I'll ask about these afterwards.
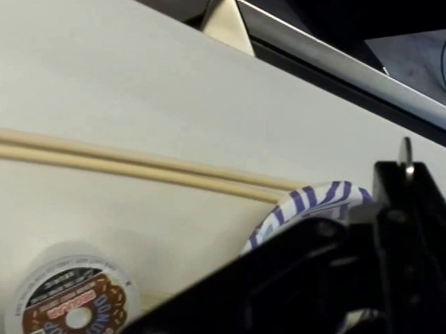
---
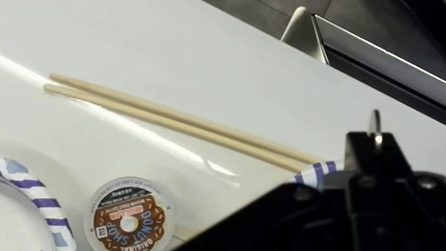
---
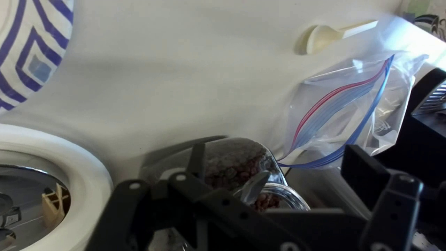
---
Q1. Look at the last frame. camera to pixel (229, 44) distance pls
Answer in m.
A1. About 0.250 m.

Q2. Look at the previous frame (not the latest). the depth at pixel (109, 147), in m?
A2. About 0.322 m.

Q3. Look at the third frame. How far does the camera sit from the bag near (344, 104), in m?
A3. About 0.323 m.

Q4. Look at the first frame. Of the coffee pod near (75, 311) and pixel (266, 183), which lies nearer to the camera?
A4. The coffee pod near (75, 311).

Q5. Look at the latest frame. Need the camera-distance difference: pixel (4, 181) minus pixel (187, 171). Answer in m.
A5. About 0.082 m.

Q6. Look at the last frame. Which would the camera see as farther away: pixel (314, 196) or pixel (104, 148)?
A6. Pixel (314, 196).

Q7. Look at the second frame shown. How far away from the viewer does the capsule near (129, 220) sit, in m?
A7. About 0.271 m.

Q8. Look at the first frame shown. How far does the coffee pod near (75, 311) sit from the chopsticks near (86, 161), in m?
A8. About 0.074 m.

